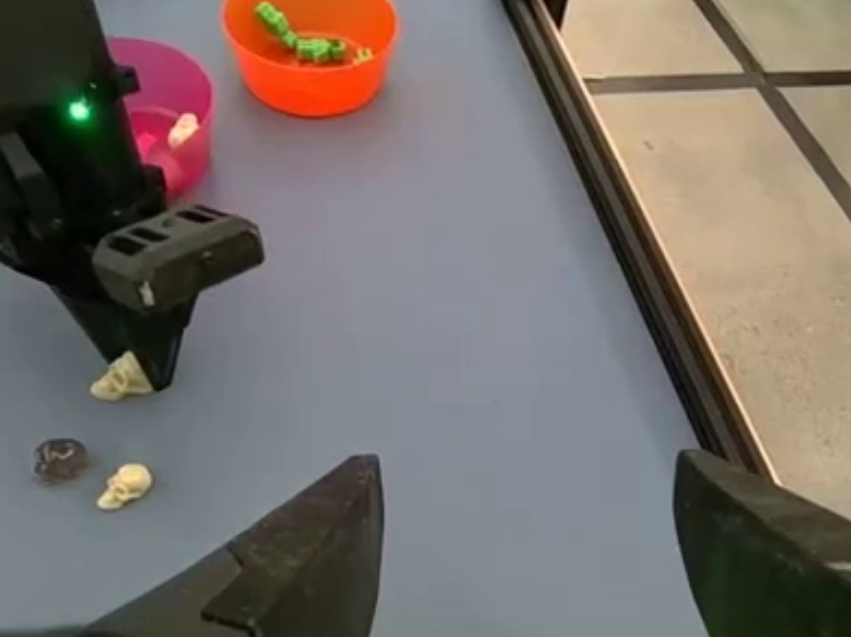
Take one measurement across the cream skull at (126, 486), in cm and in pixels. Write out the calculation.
Physical span ≈ 2.6 cm
Edge pixels: (104, 509), (146, 467)
Apparent span = √((146 - 104)² + (509 - 467)²) = 59 px
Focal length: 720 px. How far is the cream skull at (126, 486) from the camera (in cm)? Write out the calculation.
Depth = focal length · physical span / apparent span = 720 · 2.6 / 59 = 31.7 cm
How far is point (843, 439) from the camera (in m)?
1.368
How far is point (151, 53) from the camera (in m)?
0.442
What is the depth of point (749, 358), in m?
1.443
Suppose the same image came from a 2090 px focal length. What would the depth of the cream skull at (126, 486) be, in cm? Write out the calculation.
Depth = focal length · physical span / apparent span = 2090 · 2.6 / 59 = 92.1 cm
